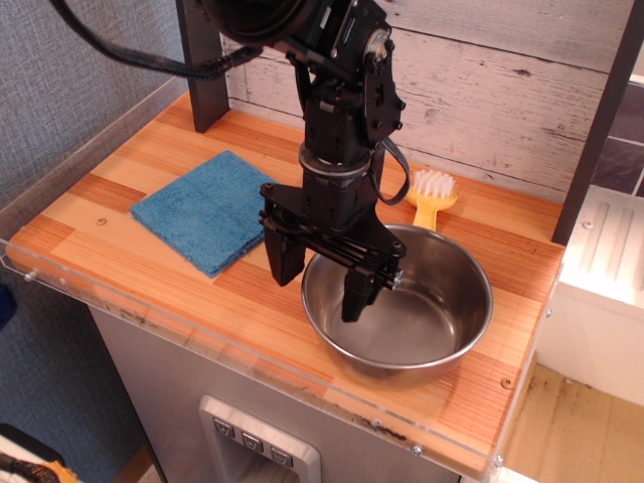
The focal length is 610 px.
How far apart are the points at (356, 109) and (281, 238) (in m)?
0.109
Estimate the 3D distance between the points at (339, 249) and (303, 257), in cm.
5.5
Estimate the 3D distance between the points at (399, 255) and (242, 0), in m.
0.177
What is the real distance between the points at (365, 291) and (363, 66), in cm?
13.4
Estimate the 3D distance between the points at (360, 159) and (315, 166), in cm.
2.6
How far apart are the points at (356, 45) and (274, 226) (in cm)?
14.0
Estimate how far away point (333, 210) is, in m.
0.345
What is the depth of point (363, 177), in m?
0.346
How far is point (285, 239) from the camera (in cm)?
38.4
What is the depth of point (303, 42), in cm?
25.3
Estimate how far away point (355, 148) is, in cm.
32.3
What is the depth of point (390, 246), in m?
0.346
